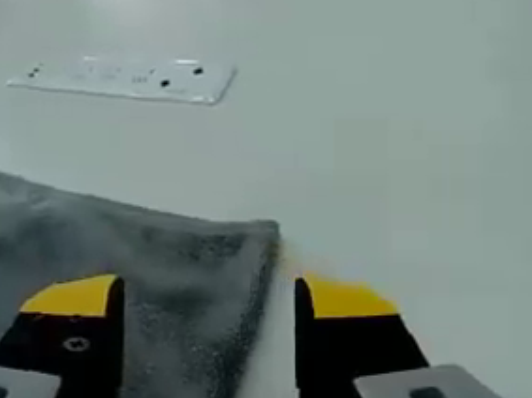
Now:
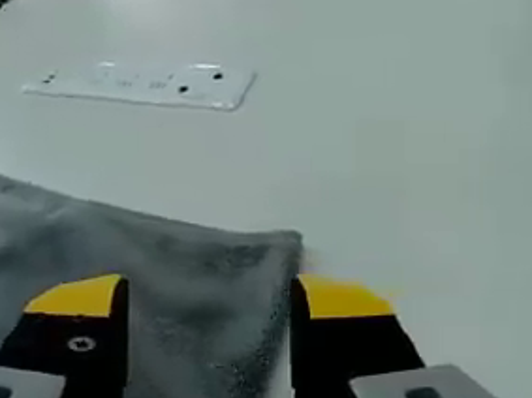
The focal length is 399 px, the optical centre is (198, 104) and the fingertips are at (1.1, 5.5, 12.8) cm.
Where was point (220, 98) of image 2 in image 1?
[201, 92]
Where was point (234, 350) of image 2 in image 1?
[214, 333]
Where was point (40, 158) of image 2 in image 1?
[25, 151]
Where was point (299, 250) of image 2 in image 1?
[276, 240]
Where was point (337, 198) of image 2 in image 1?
[314, 190]
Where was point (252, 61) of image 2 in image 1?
[234, 56]
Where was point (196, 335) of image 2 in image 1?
[179, 320]
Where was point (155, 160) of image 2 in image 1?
[138, 153]
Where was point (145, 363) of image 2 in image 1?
[130, 349]
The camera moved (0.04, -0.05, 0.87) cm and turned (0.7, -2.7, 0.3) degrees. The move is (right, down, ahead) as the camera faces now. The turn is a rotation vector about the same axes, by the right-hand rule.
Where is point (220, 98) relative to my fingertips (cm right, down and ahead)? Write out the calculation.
Same point in image 1: (201, 92)
Lens distortion: small
Corrected for the turn = (201, 92) rotated by (-0.7, 2.7, -0.3) degrees = (220, 97)
Disparity in y = 97 - 98 = -1 px, too small to triangulate
Estimated depth ≈ 33.8 cm
Right of the camera = (x - centre x) · depth / focal length = (220 - 198) · 33.8 / 399 = 1.9 cm
Down from the camera = (y - centre y) · depth / focal length = (98 - 104) · 33.8 / 399 = -0.5 cm
Offset = (right, down, depth) - fingertips = (1.9, -0.5, 33.8) - (1.1, 5.5, 12.8) = (0.8, -6.0, 21.0) cm
If I closed now, would that point be between the fingertips? no
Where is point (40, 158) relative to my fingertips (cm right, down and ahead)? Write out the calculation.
Same point in image 1: (25, 151)
Lens distortion: too large to triangulate
Estimated depth ≈ 34.5 cm
Right of the camera ≈ -14.6 cm
Down from the camera ≈ 5.0 cm
Offset = (right, down, depth) - fingertips = (-14.6, 5.0, 34.5) - (1.1, 5.5, 12.8) = (-15.7, -0.5, 21.7) cm
If I closed now, would that point be between the fingertips? no
